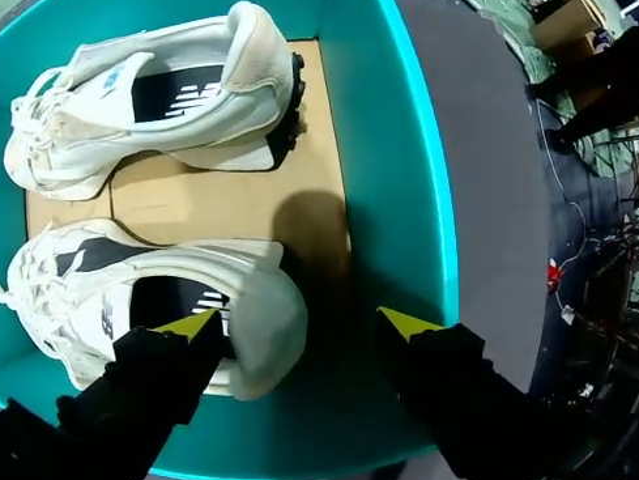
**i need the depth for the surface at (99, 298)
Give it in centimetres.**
Around 10.9 centimetres.

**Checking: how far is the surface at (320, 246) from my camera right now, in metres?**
Around 0.222 metres.

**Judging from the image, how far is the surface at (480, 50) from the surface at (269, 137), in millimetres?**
Around 300 millimetres.

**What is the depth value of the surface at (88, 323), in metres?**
Around 0.110 metres.

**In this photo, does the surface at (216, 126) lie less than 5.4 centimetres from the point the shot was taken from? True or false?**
False.

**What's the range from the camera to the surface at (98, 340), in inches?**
Around 4.3 inches.

